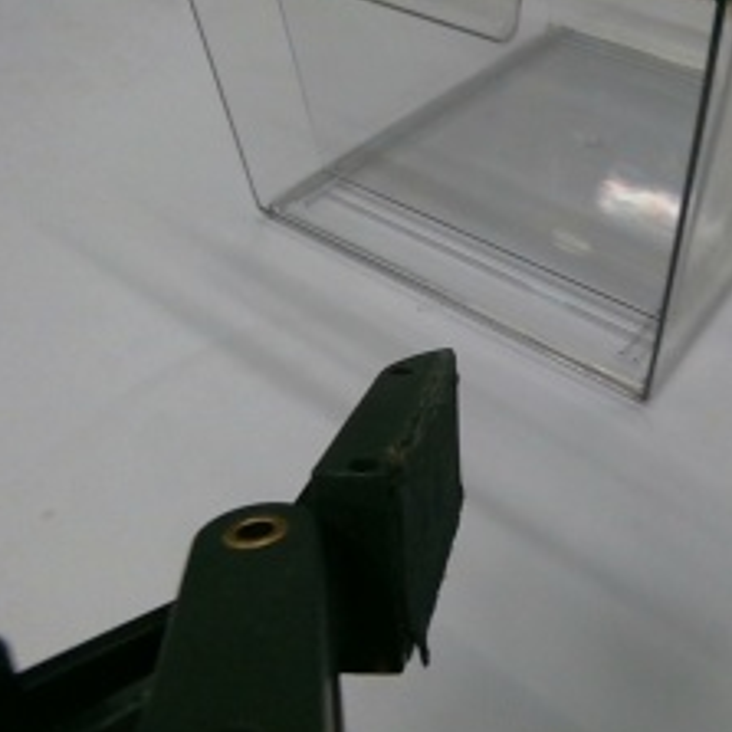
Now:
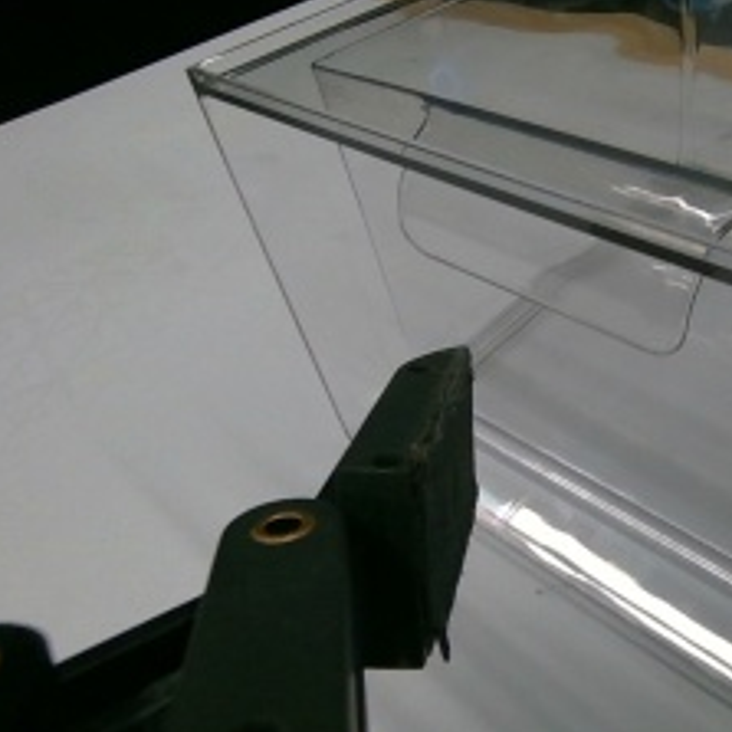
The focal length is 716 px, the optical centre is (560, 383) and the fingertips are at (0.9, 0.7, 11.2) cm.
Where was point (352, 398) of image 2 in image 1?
[267, 172]
